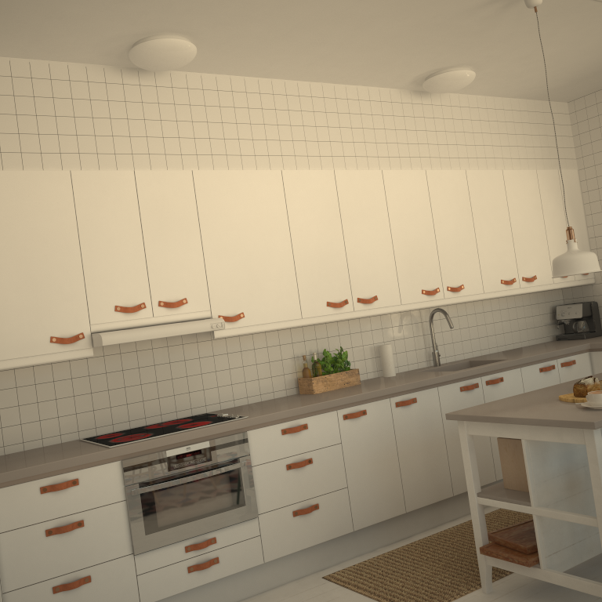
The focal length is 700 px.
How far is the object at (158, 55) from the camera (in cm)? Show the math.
Edge pixels: (128, 55), (196, 49)
Physical size ≈ 35.3 cm
Size in the image = √((196 - 128)² + (55 - 49)²) = 68 px
Depth = focal length × physical size / size in the image = 700 × 35.3 / 68 = 363.4 cm
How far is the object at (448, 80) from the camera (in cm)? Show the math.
Edge pixels: (422, 84), (474, 78)
Physical size ≈ 35.5 cm
Size in the image = √((474 - 422)² + (84 - 78)²) = 52 px
Depth = focal length × physical size / size in the image = 700 × 35.5 / 52 = 477.9 cm
